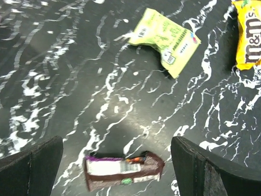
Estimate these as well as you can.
In order to align with the green packet located at column 164, row 39, should the arm translate left or right?

right

In the left-right direction, how far is the yellow packet located at column 252, row 31 from the fingers, in centimetres? No need to be exact. Leave out the unit. Use signs: + is left.

-21

how far in front of the tool tip is the green packet located at column 164, row 39, along the approach
Measure in centimetres. No need to be exact. Leave out the unit.

20

What is the fingertip distance to the dark brown bar located at column 122, row 170, in centimetres? No need to be exact. Leave out the unit.

14

Along the approach axis only, how far from the fingertips to the yellow packet located at column 252, row 31, in centimetres? No need to be exact. Leave out the unit.

21

